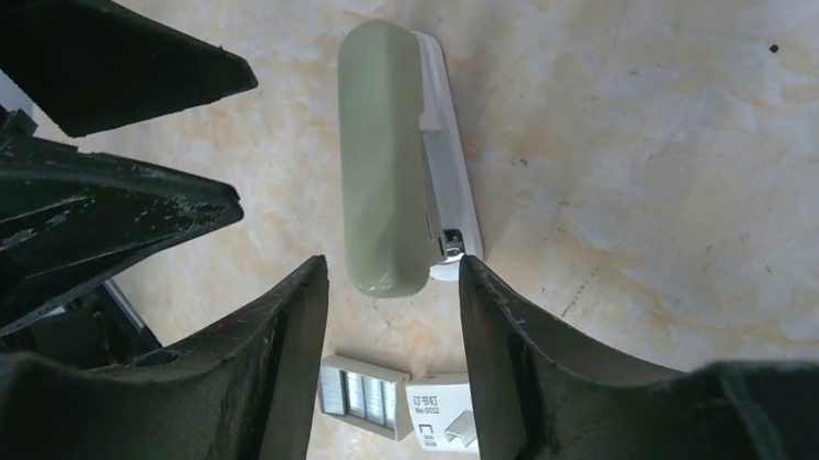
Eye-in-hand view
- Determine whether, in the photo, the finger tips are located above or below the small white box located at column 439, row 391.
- Above.
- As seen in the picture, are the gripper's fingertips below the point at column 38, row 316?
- No.
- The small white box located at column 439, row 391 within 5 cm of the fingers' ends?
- No.
